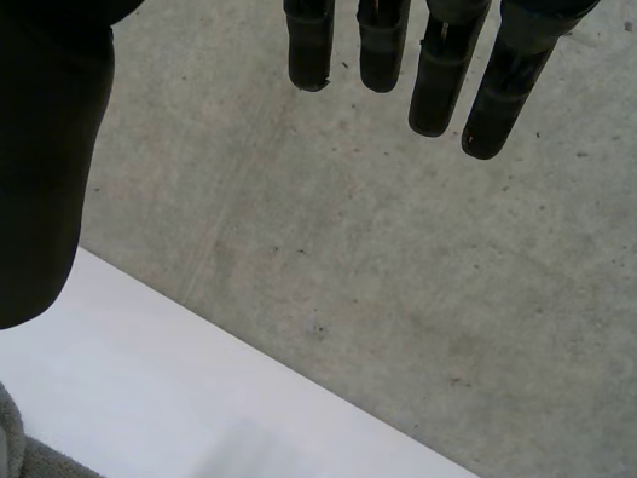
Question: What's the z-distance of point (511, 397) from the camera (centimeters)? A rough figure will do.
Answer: The distance between the lens and point (511, 397) is 66 cm.

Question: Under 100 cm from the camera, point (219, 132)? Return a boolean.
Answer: true

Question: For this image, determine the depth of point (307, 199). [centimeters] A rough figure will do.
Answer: From the viewpoint of this photo, point (307, 199) is 69 cm away.

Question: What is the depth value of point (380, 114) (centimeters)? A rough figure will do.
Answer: From where the picture was taken, point (380, 114) is about 65 cm away.

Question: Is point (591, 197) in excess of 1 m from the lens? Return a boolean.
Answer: false

